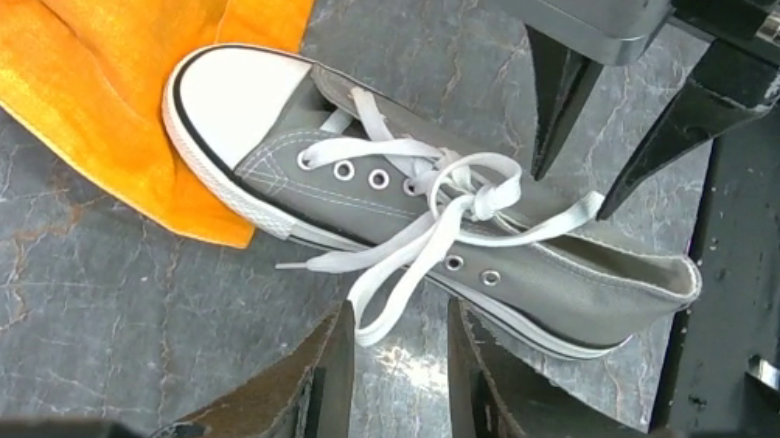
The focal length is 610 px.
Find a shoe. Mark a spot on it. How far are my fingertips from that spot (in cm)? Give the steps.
Where the fingertips would meet: pixel (400, 316), depth ≈ 14.9 cm
Shoe: pixel (330, 166), depth ≈ 26.9 cm
Forward = object depth - fingertip depth = 26.9 - 14.9 = 12.0 cm
Right of the fingertips ≈ -3.2 cm
Down from the fingertips ≈ -5.1 cm
Total distance = √(forward² + right² + down²) = √(12.0² + (-3.2)² + (-5.1)²) = 13.4 cm
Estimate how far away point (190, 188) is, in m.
0.294
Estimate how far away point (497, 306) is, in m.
0.289
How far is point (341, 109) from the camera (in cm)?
28.6
